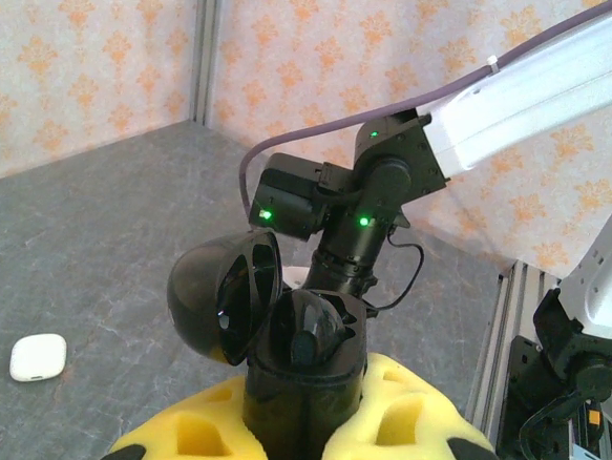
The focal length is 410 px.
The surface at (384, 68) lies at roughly 73 cm from the camera.
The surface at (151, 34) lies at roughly 75 cm from the camera.
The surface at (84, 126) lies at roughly 70 cm from the camera.
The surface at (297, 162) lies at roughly 37 cm from the camera.
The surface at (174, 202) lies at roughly 65 cm from the camera.
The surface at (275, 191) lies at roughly 36 cm from the camera.
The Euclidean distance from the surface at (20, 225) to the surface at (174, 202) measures 21 cm.
